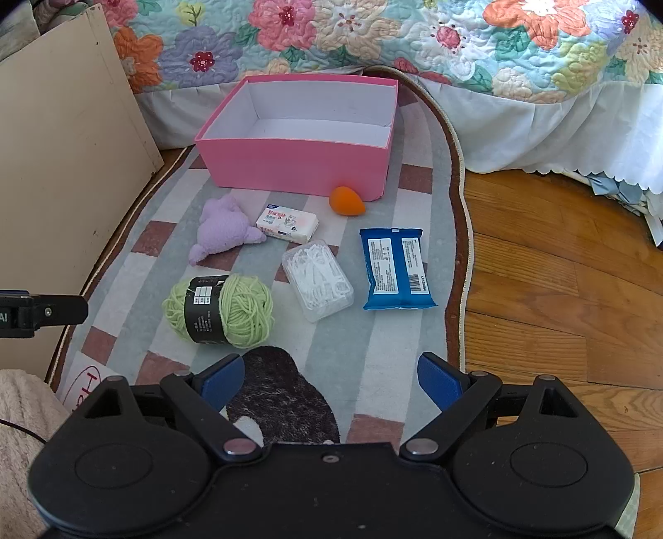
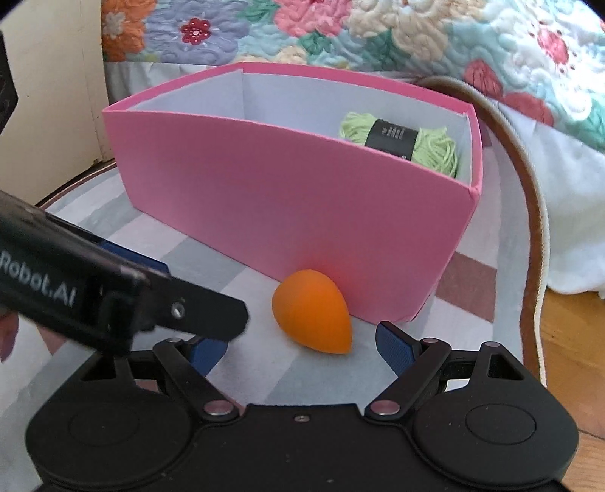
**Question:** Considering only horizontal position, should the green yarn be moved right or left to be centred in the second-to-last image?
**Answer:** Right

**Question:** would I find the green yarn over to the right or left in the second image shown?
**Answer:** Right

